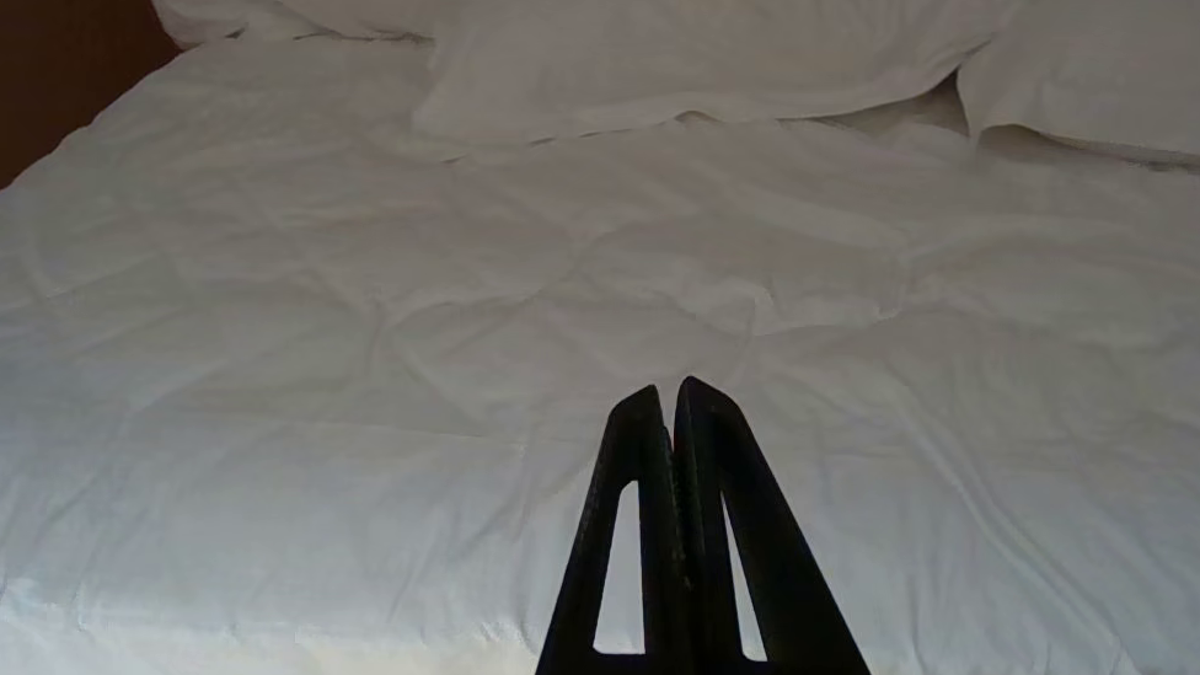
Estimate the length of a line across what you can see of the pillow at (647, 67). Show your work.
Physical size ≈ 59.3 cm
Endpoints: (433, 67), (955, 67)
Size in the image = 955 − 433 = 522 px
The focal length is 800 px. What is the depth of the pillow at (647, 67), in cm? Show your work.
Distance from the camera = focal length × physical size ÷ size in the image = 800 × 59.3 ÷ 522 = 90.9 cm
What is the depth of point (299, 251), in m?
0.747
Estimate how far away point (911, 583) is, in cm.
47.8
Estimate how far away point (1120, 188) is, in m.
0.785
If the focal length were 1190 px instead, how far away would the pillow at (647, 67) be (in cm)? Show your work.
Distance from the camera = focal length × physical size ÷ size in the image = 1190 × 59.3 ÷ 522 = 135.2 cm
